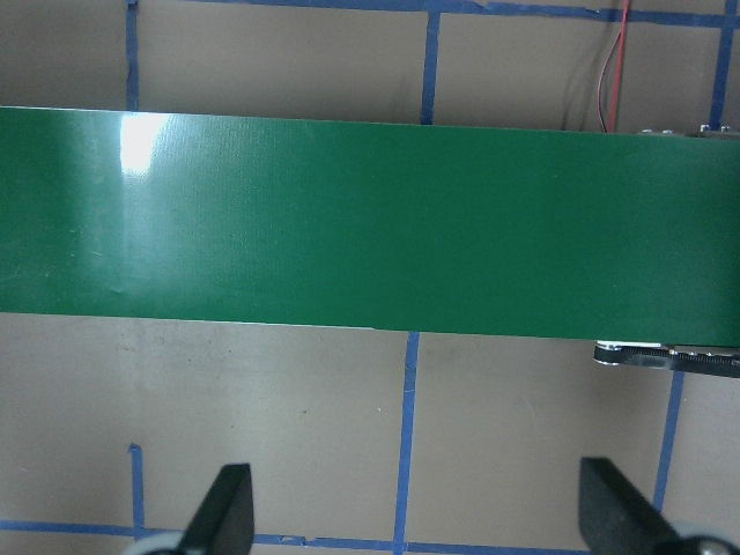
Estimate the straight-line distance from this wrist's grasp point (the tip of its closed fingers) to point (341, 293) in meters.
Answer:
0.238

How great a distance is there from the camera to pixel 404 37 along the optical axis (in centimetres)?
43.0

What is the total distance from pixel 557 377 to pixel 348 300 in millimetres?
214

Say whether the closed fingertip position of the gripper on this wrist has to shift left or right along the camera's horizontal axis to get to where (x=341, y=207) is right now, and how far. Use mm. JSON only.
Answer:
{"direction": "left", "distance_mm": 34}

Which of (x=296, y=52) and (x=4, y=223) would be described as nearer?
(x=4, y=223)

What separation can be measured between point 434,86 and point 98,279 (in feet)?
0.977

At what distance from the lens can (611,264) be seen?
387 mm

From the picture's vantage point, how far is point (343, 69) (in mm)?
435

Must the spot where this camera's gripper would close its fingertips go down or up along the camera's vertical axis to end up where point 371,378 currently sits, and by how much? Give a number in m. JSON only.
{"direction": "down", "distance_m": 0.032}

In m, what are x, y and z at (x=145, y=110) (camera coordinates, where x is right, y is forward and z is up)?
(-0.187, 0.442, 0.138)

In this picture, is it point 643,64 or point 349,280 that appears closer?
point 349,280

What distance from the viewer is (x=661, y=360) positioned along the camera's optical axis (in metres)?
0.412

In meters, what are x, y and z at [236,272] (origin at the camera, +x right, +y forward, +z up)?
(-0.099, 0.390, 0.004)

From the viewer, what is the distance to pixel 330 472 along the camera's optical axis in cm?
49.5

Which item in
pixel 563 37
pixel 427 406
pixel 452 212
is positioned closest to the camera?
pixel 452 212

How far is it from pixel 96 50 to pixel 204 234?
191mm

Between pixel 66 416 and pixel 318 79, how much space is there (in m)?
0.375

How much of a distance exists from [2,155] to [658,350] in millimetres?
501

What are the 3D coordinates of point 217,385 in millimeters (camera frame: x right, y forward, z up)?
(-138, 482, -97)

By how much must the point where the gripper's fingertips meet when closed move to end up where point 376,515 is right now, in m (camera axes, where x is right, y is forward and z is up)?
(-0.008, 0.341, -0.164)

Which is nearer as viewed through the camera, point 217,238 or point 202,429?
point 217,238

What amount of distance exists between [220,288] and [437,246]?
0.527ft

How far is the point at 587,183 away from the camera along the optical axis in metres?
0.377

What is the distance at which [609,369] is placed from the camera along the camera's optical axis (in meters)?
0.476

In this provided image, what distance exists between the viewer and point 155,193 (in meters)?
0.382

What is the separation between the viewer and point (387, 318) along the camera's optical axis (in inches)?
15.49

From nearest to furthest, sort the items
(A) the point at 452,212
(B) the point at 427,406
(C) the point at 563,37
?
1. (A) the point at 452,212
2. (C) the point at 563,37
3. (B) the point at 427,406
